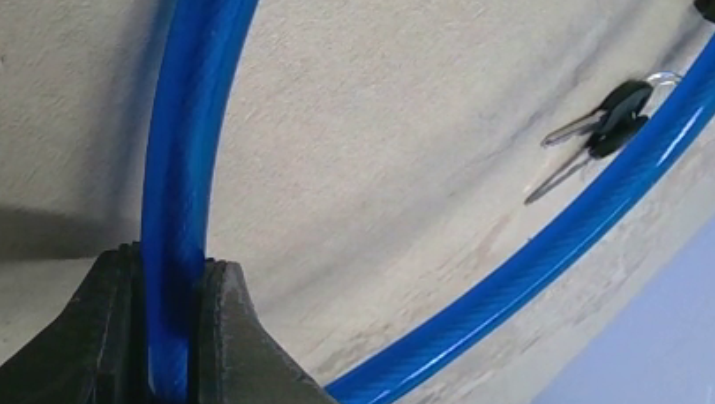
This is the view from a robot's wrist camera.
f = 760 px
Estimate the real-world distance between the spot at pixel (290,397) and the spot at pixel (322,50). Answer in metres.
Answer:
roughly 0.089 metres
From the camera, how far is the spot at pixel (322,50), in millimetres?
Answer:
The depth is 154 millimetres.
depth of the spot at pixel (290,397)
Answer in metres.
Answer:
I'd estimate 0.081 metres.
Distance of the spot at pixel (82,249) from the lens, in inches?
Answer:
I'd estimate 5.6 inches.
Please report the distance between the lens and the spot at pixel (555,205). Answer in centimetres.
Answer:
The spot at pixel (555,205) sits about 33.9 centimetres away.
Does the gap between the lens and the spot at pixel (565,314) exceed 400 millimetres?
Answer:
yes
